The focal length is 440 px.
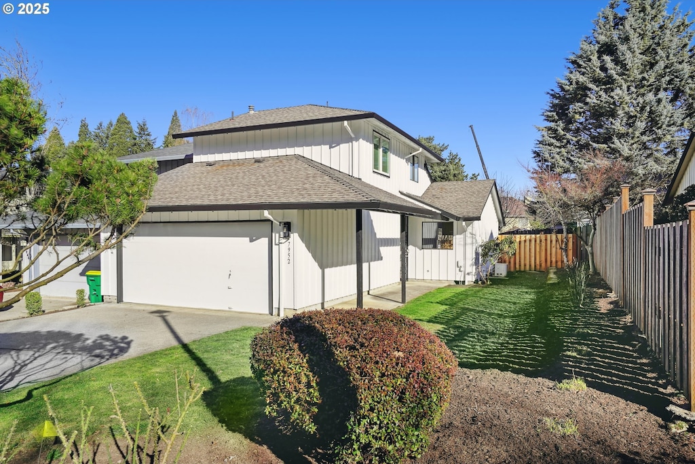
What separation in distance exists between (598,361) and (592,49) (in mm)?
24458

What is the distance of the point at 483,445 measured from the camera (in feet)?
11.9

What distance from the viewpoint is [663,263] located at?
497 centimetres

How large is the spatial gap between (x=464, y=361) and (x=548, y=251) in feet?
58.4

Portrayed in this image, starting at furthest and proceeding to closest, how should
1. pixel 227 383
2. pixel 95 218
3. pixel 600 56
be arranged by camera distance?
pixel 600 56
pixel 227 383
pixel 95 218

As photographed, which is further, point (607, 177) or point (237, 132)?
point (607, 177)

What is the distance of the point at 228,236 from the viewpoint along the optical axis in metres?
11.1

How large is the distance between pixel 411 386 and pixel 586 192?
19.3 m

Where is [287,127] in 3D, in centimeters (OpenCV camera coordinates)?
(-184, -321, 1352)

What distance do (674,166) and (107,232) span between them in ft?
83.7

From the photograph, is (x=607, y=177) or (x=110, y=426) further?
(x=607, y=177)

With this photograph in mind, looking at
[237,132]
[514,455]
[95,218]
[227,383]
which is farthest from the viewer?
[237,132]

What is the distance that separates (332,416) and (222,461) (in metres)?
1.08

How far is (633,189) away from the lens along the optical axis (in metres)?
22.4

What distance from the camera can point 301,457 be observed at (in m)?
3.75

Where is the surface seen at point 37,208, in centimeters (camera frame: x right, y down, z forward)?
(-259, -20, 369)

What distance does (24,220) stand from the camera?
12.6 ft

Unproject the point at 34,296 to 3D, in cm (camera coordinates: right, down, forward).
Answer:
(-772, 159, 1086)

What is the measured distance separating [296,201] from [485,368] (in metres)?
5.53

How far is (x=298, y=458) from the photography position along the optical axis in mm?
3742

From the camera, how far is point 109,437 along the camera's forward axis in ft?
13.7

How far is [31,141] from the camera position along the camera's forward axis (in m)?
3.48

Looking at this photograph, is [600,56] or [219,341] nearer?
[219,341]
